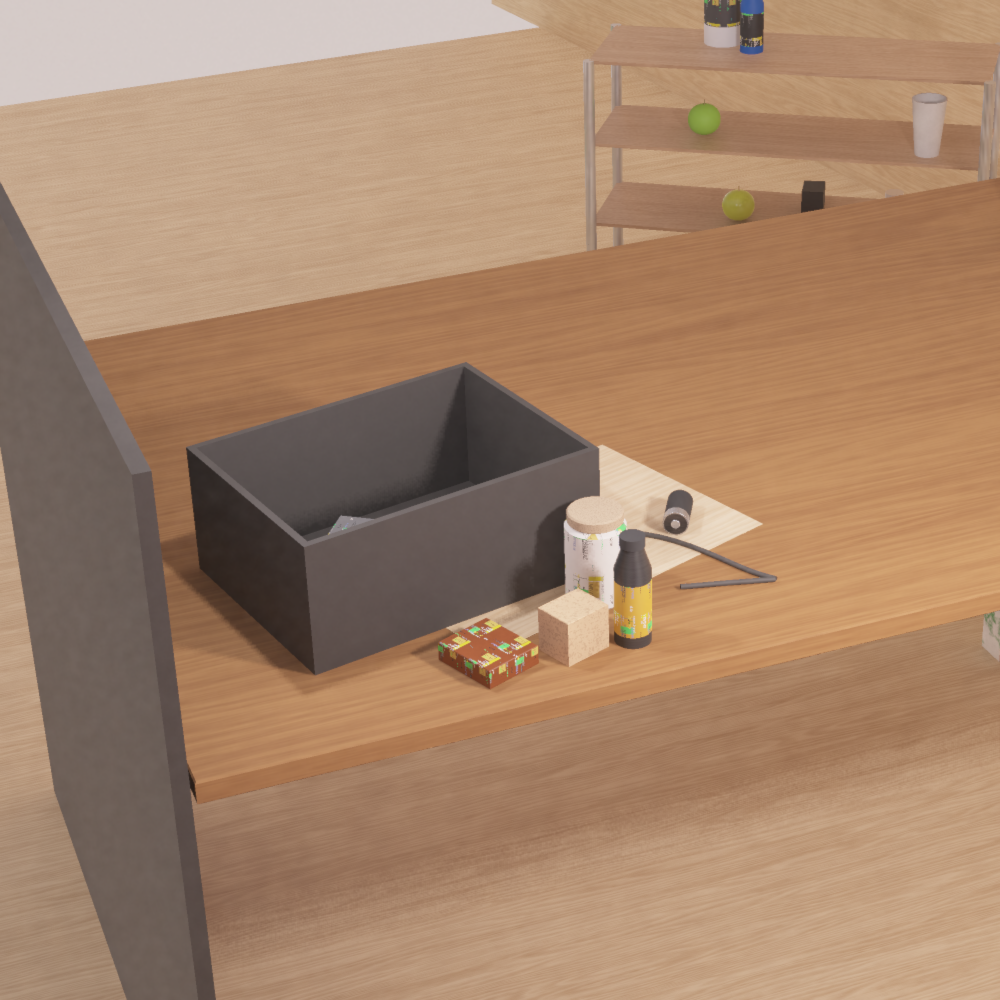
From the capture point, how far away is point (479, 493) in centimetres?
265.2

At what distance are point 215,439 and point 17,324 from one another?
350mm

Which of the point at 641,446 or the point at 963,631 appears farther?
the point at 963,631

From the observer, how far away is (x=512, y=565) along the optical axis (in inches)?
107.28

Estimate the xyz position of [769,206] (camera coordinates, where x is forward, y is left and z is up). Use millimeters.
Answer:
(4628, -545, 594)

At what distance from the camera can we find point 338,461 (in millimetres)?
2890

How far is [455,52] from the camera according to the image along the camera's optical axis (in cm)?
723.0

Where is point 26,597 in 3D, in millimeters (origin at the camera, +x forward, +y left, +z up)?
(3587, 742, -153)

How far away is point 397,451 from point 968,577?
0.73m

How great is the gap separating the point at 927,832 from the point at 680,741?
18.14 inches

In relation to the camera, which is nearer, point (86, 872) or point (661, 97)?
point (86, 872)

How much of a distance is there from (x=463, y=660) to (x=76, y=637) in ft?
2.16

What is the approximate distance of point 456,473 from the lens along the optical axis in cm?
300.3

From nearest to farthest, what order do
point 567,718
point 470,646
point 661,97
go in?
point 470,646
point 567,718
point 661,97

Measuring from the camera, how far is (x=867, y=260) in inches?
142.85

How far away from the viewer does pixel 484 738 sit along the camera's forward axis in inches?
153.71

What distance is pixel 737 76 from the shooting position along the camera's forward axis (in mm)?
6497
